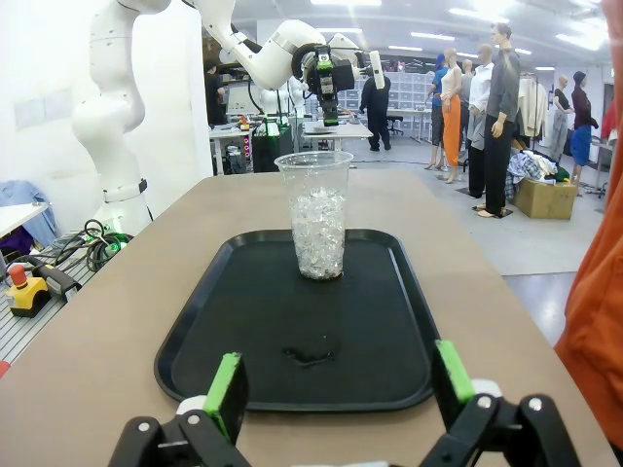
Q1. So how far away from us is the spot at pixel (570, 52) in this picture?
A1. 3963 mm, roughly.

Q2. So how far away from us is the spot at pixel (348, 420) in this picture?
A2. 236 mm, roughly.

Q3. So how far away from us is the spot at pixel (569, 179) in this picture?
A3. 2852 mm, roughly.

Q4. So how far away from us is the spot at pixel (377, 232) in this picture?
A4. 501 mm, roughly.

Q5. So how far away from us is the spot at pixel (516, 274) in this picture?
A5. 2044 mm, roughly.

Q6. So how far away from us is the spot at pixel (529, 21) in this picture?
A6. 3657 mm, roughly.

